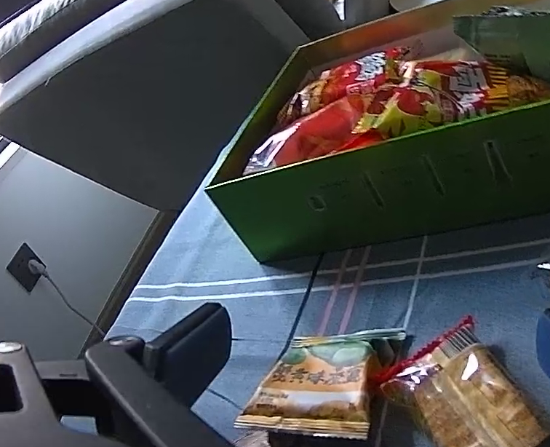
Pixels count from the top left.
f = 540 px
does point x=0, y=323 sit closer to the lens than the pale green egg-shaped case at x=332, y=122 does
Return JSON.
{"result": null}
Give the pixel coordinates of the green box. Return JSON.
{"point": [451, 195]}
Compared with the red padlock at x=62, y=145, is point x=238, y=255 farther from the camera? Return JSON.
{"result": null}
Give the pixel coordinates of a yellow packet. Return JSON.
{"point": [316, 384]}
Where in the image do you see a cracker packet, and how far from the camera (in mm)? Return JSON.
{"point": [465, 399], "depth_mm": 190}
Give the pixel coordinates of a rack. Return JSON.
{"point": null}
